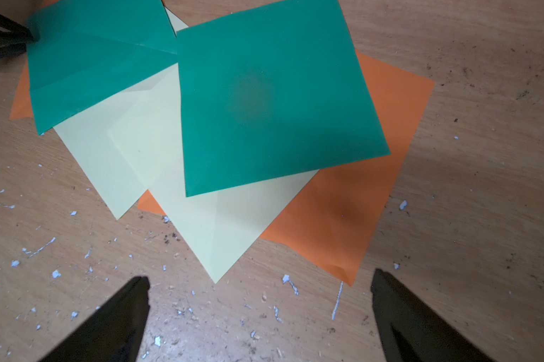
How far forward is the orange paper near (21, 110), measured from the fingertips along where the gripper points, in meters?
~0.215 meters

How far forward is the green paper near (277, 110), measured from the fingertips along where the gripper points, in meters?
~0.167 meters

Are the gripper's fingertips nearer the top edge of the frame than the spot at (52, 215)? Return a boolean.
false

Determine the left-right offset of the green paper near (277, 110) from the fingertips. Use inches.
0.8 inches to the right

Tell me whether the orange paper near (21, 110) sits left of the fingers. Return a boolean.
true

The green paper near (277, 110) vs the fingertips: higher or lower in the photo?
higher

